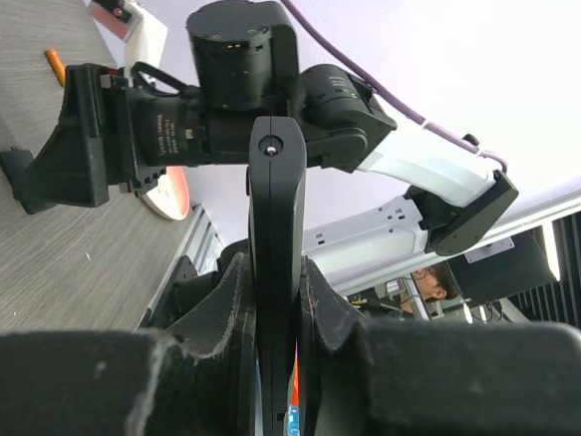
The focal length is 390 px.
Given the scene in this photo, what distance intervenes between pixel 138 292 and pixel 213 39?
0.320 meters

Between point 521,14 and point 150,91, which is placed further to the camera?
point 521,14

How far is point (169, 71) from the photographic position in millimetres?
689

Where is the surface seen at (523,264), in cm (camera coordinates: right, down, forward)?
(56.1, 11.3, 94.1)

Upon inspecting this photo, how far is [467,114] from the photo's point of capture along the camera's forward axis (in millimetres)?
758

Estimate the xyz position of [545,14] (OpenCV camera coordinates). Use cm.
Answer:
(45.2, -36.0, 68.9)

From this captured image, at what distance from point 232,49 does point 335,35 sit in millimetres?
519

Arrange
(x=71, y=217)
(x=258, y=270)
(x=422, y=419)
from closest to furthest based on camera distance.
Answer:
(x=422, y=419), (x=258, y=270), (x=71, y=217)

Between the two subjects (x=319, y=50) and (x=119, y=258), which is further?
(x=319, y=50)

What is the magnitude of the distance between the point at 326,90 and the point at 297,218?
24.3 centimetres

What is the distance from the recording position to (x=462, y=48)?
70.9cm

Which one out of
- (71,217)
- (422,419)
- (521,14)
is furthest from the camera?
(521,14)

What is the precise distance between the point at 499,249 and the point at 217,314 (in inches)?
40.56

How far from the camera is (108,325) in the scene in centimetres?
37.6

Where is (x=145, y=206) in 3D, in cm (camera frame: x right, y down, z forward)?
(-20.7, -1.7, 55.6)

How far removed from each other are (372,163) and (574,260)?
150.39 inches

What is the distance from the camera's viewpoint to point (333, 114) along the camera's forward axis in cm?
29.4

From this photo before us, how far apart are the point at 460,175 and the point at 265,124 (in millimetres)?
361

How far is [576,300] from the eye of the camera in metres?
3.428

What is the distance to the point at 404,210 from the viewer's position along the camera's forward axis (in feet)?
1.584

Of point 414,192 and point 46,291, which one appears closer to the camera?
point 46,291

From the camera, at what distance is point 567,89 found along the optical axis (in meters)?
0.745

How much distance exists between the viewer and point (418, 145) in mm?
358
